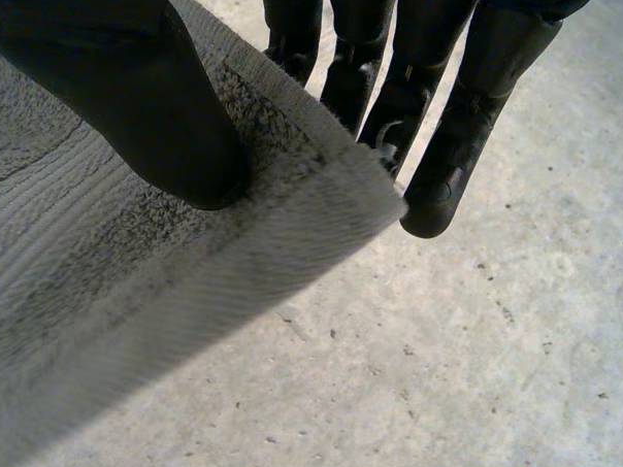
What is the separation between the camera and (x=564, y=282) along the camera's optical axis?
2.169 ft

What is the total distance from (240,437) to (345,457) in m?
0.132

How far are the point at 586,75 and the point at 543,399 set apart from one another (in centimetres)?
67.4

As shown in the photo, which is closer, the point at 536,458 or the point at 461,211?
the point at 536,458

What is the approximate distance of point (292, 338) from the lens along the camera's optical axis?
21.47 inches

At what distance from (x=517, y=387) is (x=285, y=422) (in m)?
0.335

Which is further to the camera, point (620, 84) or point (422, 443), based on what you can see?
point (620, 84)

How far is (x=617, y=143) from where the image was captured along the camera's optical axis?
2.616ft

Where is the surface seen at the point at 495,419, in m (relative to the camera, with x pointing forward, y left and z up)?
(0.562, -0.252, -0.254)

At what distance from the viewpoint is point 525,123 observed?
77.0cm

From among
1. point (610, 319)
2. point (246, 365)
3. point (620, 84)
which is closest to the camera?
point (246, 365)

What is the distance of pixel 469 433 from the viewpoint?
0.549 metres

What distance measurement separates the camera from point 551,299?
2.117ft

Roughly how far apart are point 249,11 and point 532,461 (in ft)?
2.763

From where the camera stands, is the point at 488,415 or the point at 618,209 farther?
the point at 618,209

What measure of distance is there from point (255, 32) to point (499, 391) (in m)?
0.703

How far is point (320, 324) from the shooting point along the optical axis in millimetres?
560

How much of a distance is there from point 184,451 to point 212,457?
0.035m

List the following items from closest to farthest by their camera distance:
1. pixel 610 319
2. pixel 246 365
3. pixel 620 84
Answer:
pixel 246 365, pixel 610 319, pixel 620 84

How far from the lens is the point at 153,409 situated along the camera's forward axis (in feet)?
1.585

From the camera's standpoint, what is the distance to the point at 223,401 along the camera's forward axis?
1.646 feet

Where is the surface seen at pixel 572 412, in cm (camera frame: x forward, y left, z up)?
(58.6, -37.2, -25.5)

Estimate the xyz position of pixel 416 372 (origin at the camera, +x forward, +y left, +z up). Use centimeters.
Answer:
(56.2, -14.3, -19.1)
